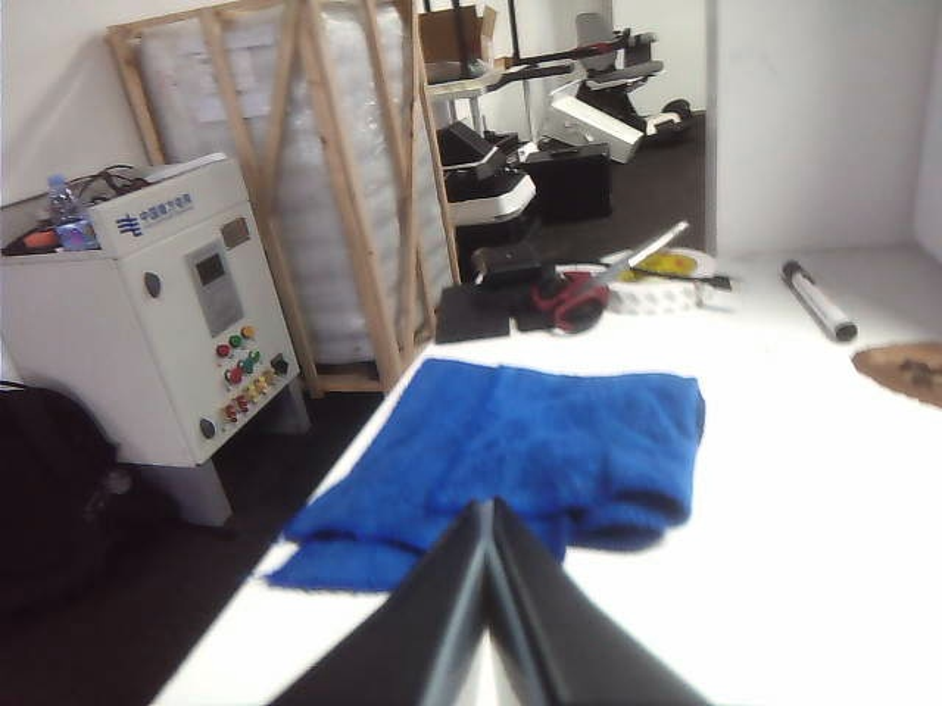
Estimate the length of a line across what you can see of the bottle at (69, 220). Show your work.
Physical size: about 17.4 cm
Endpoints: (51, 177), (82, 249)
Apparent size = sqrt((82 - 51)^2 + (249 - 177)^2) = 78 px
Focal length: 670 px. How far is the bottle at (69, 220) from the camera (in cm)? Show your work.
Depth = focal length * physical size / apparent size = 670 * 17.4 / 78 = 149.5 cm
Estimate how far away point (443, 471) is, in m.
0.412
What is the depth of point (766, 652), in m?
0.290
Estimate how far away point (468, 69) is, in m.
3.448
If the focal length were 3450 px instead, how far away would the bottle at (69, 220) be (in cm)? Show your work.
Depth = focal length * physical size / apparent size = 3450 * 17.4 / 78 = 769.6 cm
